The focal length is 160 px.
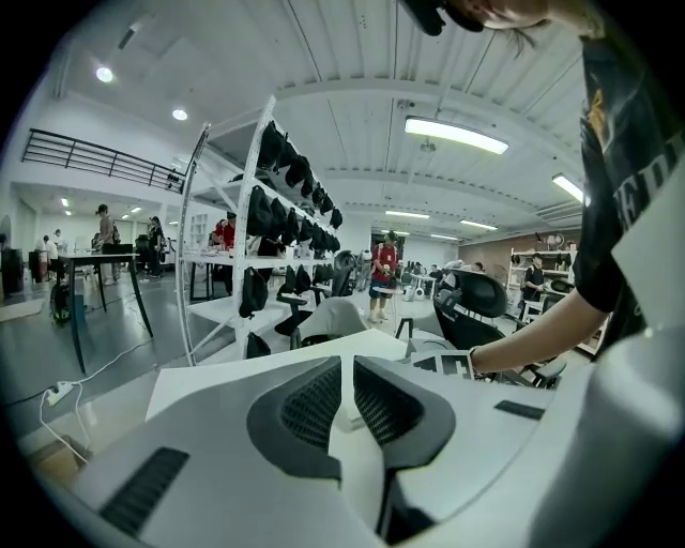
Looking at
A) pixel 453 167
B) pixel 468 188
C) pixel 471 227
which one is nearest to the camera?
pixel 453 167

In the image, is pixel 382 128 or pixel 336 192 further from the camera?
pixel 336 192

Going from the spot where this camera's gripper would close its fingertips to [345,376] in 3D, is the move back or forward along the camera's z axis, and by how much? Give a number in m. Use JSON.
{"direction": "forward", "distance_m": 0.303}

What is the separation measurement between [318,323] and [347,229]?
13.698ft

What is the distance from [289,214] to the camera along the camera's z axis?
109.4cm

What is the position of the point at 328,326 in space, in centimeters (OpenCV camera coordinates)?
(-12.9, 38.4, 117.7)

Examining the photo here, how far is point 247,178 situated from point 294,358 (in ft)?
2.765

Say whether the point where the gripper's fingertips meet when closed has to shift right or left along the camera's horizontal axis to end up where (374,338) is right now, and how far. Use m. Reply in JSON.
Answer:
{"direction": "right", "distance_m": 0.117}

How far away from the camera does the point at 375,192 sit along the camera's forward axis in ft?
12.638

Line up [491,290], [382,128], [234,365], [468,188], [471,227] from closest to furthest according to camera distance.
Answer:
[234,365] < [491,290] < [382,128] < [468,188] < [471,227]

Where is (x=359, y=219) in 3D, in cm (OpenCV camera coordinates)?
(42.6, -173.4, 484.0)

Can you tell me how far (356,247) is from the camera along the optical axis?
488.5 centimetres

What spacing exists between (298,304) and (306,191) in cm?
95.8

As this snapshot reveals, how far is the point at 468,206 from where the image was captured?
11.295ft

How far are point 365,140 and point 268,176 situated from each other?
6.181ft

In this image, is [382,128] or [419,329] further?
[382,128]

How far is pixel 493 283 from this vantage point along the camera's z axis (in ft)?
1.593

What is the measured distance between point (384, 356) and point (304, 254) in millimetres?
2266

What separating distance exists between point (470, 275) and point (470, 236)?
4825 millimetres

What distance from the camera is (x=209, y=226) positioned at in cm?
393.7

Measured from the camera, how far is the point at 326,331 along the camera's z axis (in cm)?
117.0

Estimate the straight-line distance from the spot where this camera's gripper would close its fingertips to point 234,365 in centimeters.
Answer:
47.5

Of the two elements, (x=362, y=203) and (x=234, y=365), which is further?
(x=362, y=203)

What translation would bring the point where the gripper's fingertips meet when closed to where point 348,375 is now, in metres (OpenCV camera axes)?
(0.001, 0.229, 0.308)

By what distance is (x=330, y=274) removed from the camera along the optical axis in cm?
203.6

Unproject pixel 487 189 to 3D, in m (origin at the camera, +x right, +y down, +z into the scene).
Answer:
(3.027, -1.835, 2.544)

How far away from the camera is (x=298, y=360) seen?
46.7 cm
